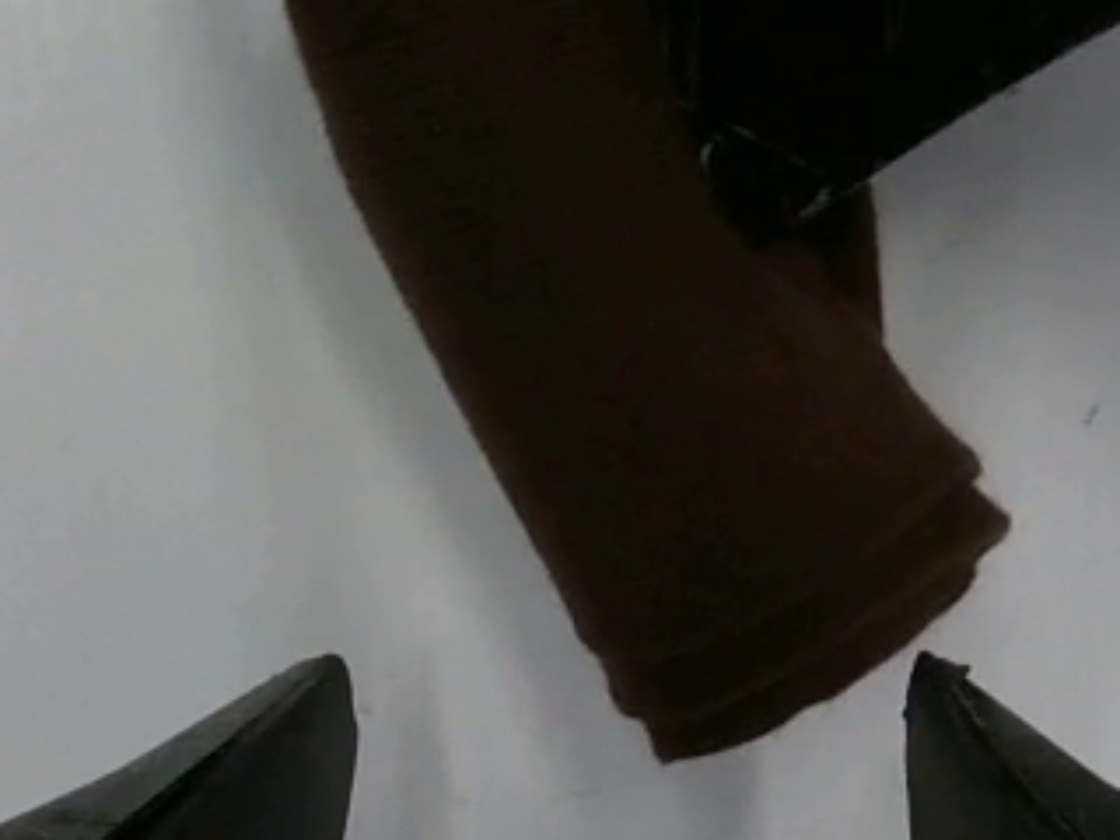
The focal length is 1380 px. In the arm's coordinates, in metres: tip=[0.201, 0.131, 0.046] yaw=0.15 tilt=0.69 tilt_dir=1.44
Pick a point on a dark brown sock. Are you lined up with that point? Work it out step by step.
Dark brown sock: at (750, 512)
Where the gripper would land if lowered straight down: (619, 688)
Offset right in the picture ≈ 0.014 m
Offset up in the picture ≈ 0.019 m
Picture right, in the arm's axes = (cos(yaw), sin(yaw)) = (cos(0.15), sin(0.15)) = (0.989, 0.149)
Picture up, in the arm's axes = (-sin(yaw), cos(yaw)) = (-0.149, 0.989)
Move = offset right × picture right + offset up × picture up = 0.014 × (0.989, 0.149) + 0.019 × (-0.149, 0.989) = (0.011, 0.021) m
Target = tip + move = (0.201, 0.131) + (0.011, 0.021) = (0.212, 0.152) m
Length of the move = √(0.011² + 0.021²) = 0.024 m
Lined up (within 0.02 m)? 0.024 ≥ 0.02, so no
